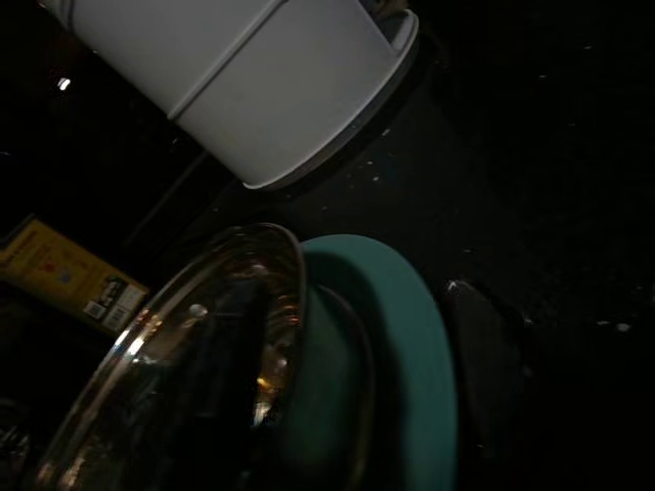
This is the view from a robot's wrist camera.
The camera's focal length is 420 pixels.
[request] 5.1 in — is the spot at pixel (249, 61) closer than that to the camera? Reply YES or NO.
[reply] NO
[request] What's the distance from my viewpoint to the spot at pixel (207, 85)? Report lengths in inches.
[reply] About 13.1 in
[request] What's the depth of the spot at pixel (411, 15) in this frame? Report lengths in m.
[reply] About 0.370 m
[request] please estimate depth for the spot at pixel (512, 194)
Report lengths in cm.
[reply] About 17.0 cm
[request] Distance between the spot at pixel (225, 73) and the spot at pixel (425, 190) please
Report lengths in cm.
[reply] About 20.1 cm
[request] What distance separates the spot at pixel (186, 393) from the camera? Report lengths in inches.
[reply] About 2.9 in
